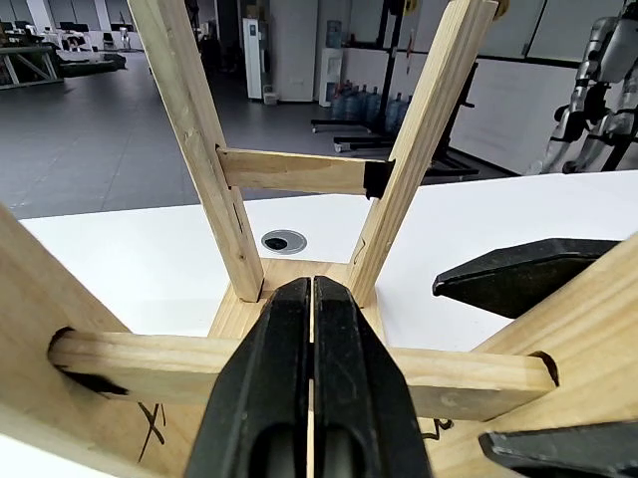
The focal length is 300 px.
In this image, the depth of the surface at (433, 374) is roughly 8.5 centimeters.
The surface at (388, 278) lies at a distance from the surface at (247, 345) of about 24.9 centimeters.
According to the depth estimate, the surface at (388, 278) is 30.3 centimeters from the camera.
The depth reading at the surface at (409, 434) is 5.2 centimeters.
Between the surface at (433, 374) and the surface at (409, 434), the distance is 3.7 centimeters.
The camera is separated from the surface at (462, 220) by 40.8 centimeters.
